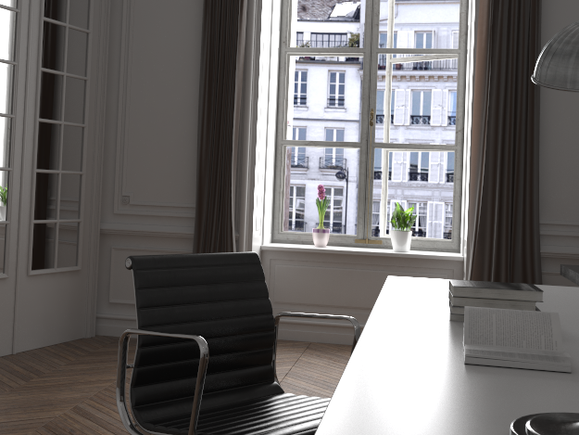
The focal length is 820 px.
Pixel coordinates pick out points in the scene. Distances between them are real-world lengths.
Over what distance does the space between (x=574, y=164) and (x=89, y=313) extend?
3505 mm

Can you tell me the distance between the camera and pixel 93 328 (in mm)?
5915

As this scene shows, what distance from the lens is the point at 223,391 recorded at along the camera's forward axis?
93.6 inches

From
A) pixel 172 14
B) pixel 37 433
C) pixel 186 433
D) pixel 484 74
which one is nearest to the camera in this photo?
pixel 186 433

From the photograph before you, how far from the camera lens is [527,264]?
5.41 m

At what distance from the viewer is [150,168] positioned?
5935 mm

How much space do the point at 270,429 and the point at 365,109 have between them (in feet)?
15.1

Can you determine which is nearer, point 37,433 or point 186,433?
point 186,433

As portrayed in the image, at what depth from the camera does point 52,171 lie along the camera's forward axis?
5.43 metres

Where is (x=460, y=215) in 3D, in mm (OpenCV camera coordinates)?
(1297, -17, 6246)

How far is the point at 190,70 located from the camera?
587 centimetres

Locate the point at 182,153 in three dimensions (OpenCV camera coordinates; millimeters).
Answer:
(-778, -463, 5896)

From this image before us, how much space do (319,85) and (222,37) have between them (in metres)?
3.60

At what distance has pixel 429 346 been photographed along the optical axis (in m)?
2.04

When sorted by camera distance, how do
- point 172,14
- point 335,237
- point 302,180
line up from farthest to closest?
point 302,180, point 335,237, point 172,14

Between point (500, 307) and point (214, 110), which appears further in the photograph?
point (214, 110)

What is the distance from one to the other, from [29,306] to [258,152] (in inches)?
73.9

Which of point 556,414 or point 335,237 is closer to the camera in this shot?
point 556,414

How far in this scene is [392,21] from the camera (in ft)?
22.1

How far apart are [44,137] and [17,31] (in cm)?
71

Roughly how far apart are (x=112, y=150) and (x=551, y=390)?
478 cm

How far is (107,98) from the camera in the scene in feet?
19.6

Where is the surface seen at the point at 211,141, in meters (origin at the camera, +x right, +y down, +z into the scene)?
(-0.55, -0.54, 5.76)
